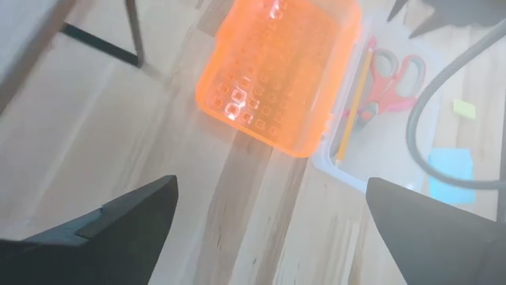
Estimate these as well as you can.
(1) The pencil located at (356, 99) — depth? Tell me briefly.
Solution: Close to 30.8 cm.
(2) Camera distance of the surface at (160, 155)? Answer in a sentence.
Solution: The depth is 24.9 cm.
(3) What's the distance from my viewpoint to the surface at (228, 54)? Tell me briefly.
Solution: Close to 28.6 cm.
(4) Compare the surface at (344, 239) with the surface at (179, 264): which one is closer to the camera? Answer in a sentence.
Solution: The surface at (179, 264) sits closer.
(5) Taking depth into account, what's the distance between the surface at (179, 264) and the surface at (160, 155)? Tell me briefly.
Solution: Around 10.4 cm.
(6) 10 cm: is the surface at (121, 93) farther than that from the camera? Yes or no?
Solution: yes
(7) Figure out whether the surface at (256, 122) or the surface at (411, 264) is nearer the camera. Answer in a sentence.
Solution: The surface at (411, 264) is in front.
